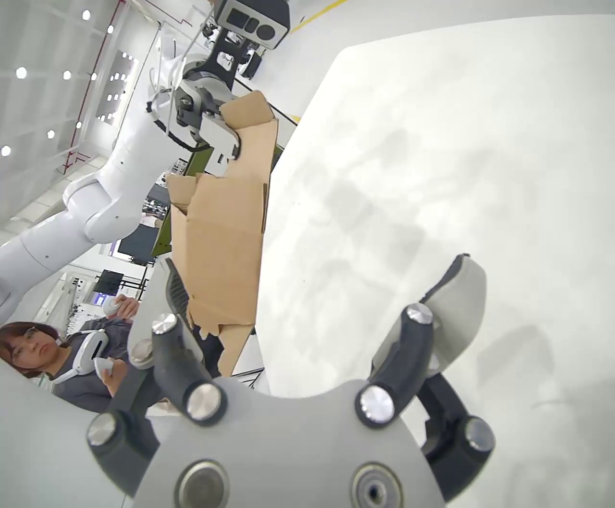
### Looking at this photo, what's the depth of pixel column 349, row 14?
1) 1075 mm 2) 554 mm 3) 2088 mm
3

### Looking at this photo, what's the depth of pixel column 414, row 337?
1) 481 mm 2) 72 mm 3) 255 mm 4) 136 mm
2

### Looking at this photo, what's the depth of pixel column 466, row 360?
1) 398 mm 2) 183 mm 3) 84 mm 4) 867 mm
2

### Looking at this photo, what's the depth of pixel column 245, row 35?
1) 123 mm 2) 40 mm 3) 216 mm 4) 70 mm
3

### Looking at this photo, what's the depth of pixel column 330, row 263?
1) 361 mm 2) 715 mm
1

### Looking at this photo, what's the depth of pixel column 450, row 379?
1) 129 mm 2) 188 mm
2

